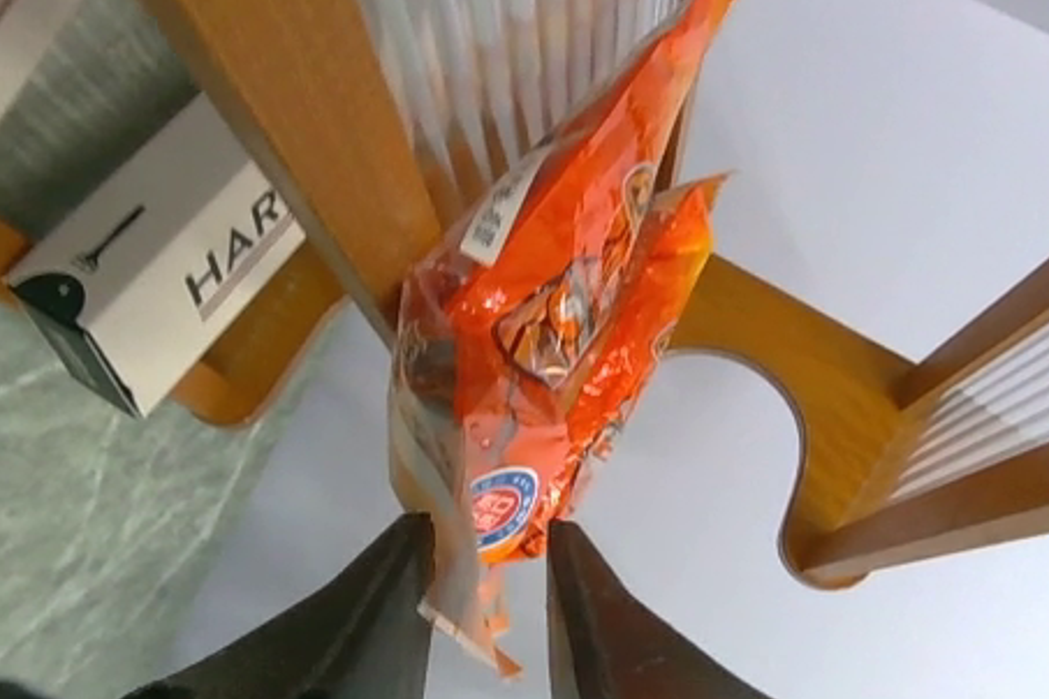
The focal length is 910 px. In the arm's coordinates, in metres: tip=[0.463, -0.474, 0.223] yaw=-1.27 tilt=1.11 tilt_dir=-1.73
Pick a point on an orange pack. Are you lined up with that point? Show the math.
Orange pack: at (552, 329)
Spot straight below the gripper: (443, 511)
Error right in the picture ≈ 0.044 m
Error up in the picture ≈ -0.017 m (measured in the arm's xy plane; from this camera angle, the point appears above the landing spot)
Picture right, in the arm's axes = (cos(yaw), sin(yaw)) = (cos(-1.27), sin(-1.27)) = (0.296, -0.955)
Picture up, in the arm's axes = (-sin(yaw), cos(yaw)) = (0.955, 0.296)
Move = error right × picture right + error up × picture up = 0.044 × (0.296, -0.955) + (-0.017) × (0.955, 0.296) = (-0.003, -0.047) m
Goal = tip + move = (0.463, -0.474) + (-0.003, -0.047) = (0.460, -0.521) m
Length of the move = √((-0.003)² + (-0.047)²) = 0.047 m
Lined up (within 0.02 m)? 0.047 ≥ 0.02, so no
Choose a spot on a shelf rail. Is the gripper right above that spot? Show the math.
Shelf rail: at (272, 100)
Spot straight below the gripper: (443, 511)
Error right in the picture ≈ 0.024 m (measured in the arm's xy plane; from this camera angle, the point appears left of the landing spot)
Error up in the picture ≈ 0.060 m
Picture right, in the arm's axes = (cos(yaw), sin(yaw)) = (cos(-1.27), sin(-1.27)) = (0.296, -0.955)
Picture up, in the arm's axes = (-sin(yaw), cos(yaw)) = (0.955, 0.296)
Move = error right × picture right + error up × picture up = 0.024 × (0.296, -0.955) + 0.060 × (0.955, 0.296) = (0.064, -0.005) m
Goal = tip + move = (0.463, -0.474) + (0.064, -0.005) = (0.527, -0.479) m
Length of the move = √(0.064² + (-0.005)²) = 0.064 m
Lined up (within 0.02 m)? 0.064 ≥ 0.02, so no
